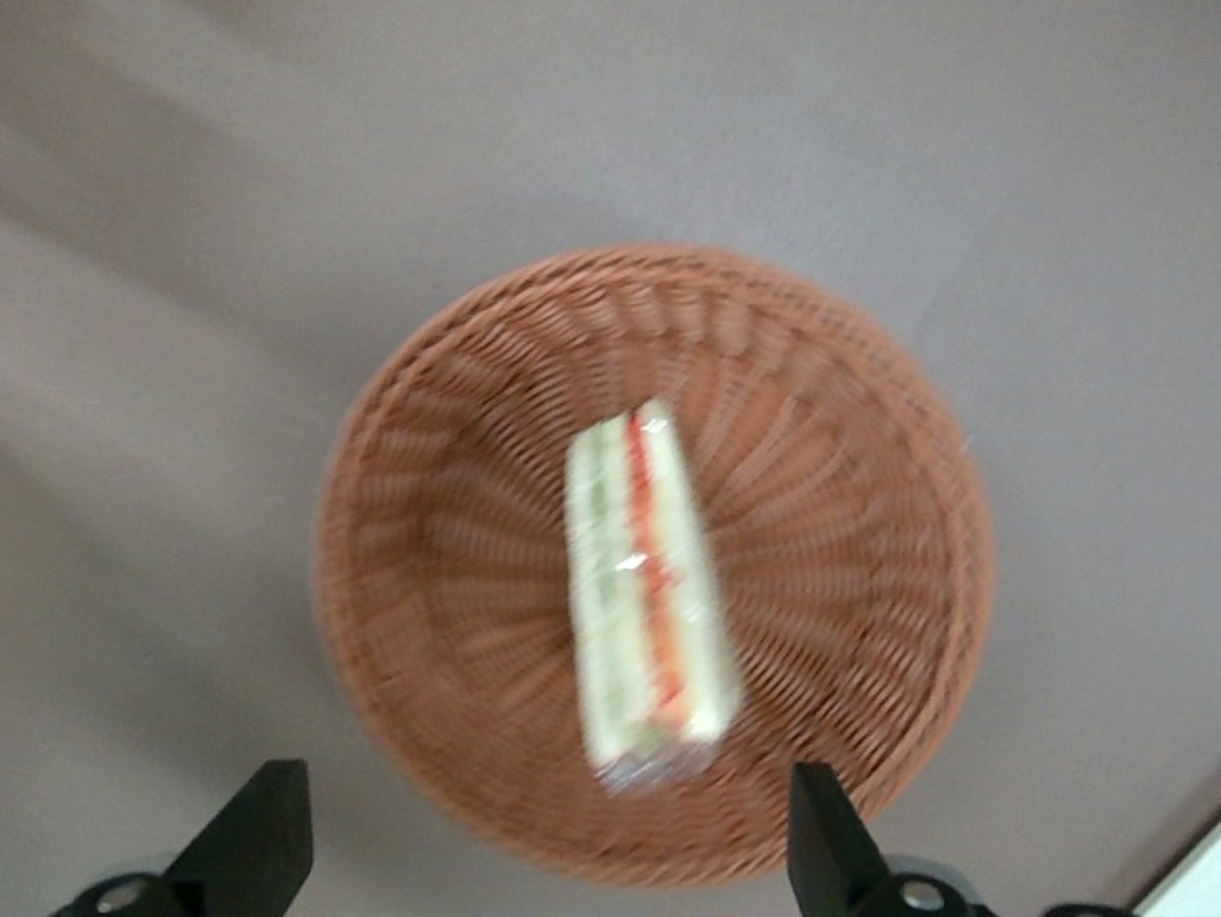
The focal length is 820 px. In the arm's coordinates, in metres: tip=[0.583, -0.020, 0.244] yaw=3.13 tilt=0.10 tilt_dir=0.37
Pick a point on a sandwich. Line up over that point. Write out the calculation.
Sandwich: pixel (649, 607)
Spot straight below the gripper: (618, 569)
Offset right in the picture ≈ 0.012 m
Offset up in the picture ≈ -0.012 m
Picture right, in the arm's axes = (cos(yaw), sin(yaw)) = (cos(3.13), sin(3.13)) = (-1.000, 0.012)
Picture up, in the arm's axes = (-sin(yaw), cos(yaw)) = (-0.012, -1.000)
Move = offset right * picture right + offset up * picture up = 0.012 * (-1.000, 0.012) + (-0.012) * (-0.012, -1.000) = (-0.012, 0.012) m
New position = tip + move = (0.583, -0.020) + (-0.012, 0.012) = (0.571, -0.008) m
Length of the move = sqrt((-0.012)^2 + 0.012^2) = 0.017 m
Lined up already (within 0.02 m)? 0.017 < 0.02, so yes
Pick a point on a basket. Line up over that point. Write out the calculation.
Basket: pixel (420, 479)
Spot straight below the gripper: (618, 569)
Offset right in the picture ≈ -0.100 m
Offset up in the picture ≈ 0.023 m
Picture right, in the arm's axes = (cos(yaw), sin(yaw)) = (cos(3.13), sin(3.13)) = (-1.000, 0.012)
Picture up, in the arm's axes = (-sin(yaw), cos(yaw)) = (-0.012, -1.000)
Move = offset right * picture right + offset up * picture up = -0.100 * (-1.000, 0.012) + 0.023 * (-0.012, -1.000) = (0.100, -0.024) m
New position = tip + move = (0.583, -0.020) + (0.100, -0.024) = (0.683, -0.044) m
Length of the move = sqrt(0.100^2 + (-0.024)^2) = 0.103 m
Lined up already (within 0.02 m)? 0.103 >= 0.02, so no
